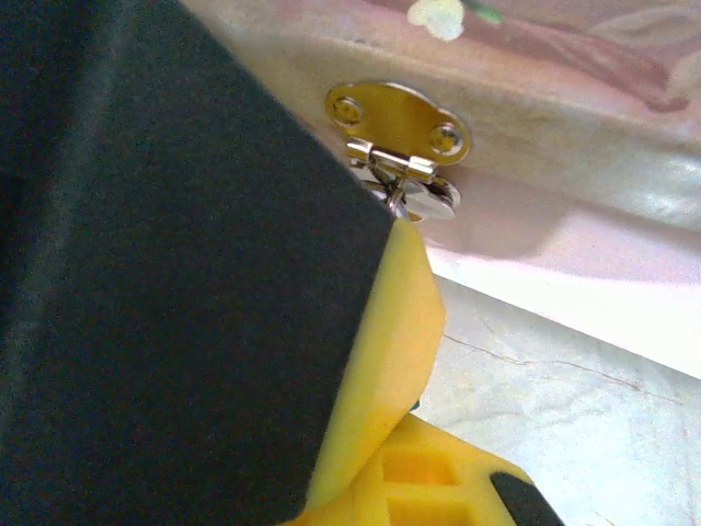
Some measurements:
(1) What depth would a depth sensor at the camera report for the spot at (x=605, y=407)? A rough figure will do.
Solution: 147 mm.
(2) What depth would a depth sensor at the camera report for the table at pixel (x=547, y=374)? A rough figure will do.
Solution: 153 mm.
(3) What depth would a depth sensor at the camera report for the spot at (x=611, y=398)? A rough figure will do.
Solution: 147 mm.
(4) What depth would a depth sensor at the camera report for the brass clasp at pixel (x=399, y=124)? A rough figure will do.
Solution: 77 mm.
(5) What depth would a depth sensor at the camera report for the spot at (x=556, y=369)? A rough figure will do.
Solution: 153 mm.
(6) What depth would a depth sensor at the camera report for the spot at (x=597, y=361)? A rough figure will do.
Solution: 150 mm.
(7) Give me the depth of the spot at (x=122, y=382). A rough figure will do.
Solution: 37 mm.
